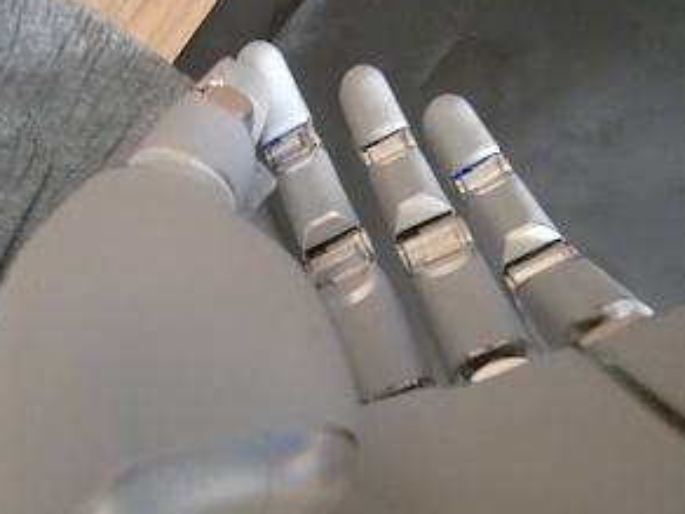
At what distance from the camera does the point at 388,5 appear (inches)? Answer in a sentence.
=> In camera coordinates, the point at 388,5 has a depth of 14.5 inches.
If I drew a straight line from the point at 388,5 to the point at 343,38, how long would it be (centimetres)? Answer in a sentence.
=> The point at 343,38 lies at a distance from the point at 388,5 of about 3.4 centimetres.
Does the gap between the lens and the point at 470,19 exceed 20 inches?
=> No.
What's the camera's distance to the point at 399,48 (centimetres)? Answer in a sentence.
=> The point at 399,48 appears at a camera distance of 37.0 centimetres.
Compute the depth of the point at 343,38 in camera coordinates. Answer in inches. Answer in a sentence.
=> The camera sees the point at 343,38 at a depth of 14.6 inches.
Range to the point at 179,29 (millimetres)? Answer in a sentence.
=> Looking through the camera, the point at 179,29 is about 346 millimetres away.
